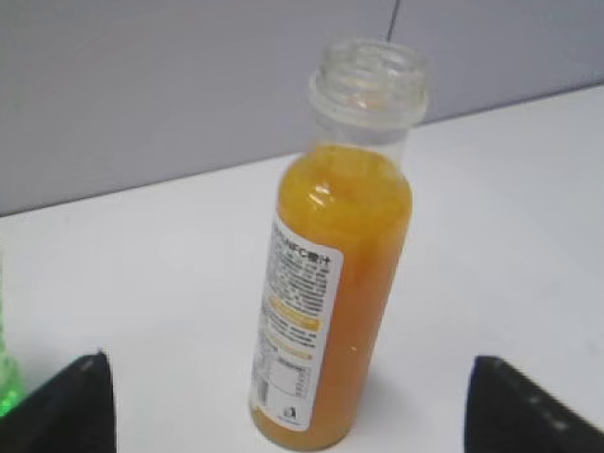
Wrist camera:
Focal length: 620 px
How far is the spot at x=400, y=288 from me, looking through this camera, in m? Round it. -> 0.40
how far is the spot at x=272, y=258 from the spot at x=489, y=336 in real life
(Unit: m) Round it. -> 0.18
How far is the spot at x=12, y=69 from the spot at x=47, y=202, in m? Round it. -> 0.10
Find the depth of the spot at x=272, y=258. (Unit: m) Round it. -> 0.25
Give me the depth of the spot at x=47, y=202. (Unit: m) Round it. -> 0.44
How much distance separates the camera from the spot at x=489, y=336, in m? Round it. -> 0.37
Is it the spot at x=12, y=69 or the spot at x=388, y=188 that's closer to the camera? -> spot at x=388, y=188
